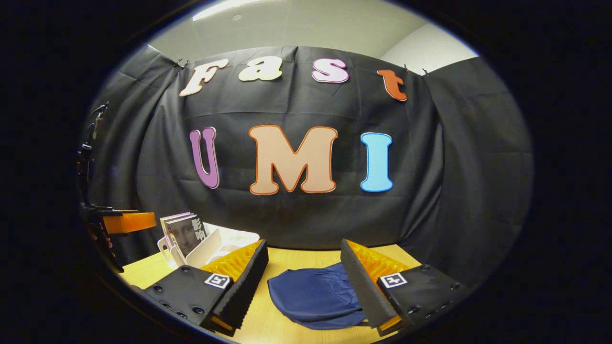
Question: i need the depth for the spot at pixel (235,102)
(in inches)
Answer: 22.0

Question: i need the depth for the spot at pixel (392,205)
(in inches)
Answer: 25.3

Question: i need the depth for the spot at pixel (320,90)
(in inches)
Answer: 22.9

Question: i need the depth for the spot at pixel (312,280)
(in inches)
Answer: 14.7

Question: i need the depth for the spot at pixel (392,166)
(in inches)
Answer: 25.2

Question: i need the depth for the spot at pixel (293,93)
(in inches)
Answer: 22.7

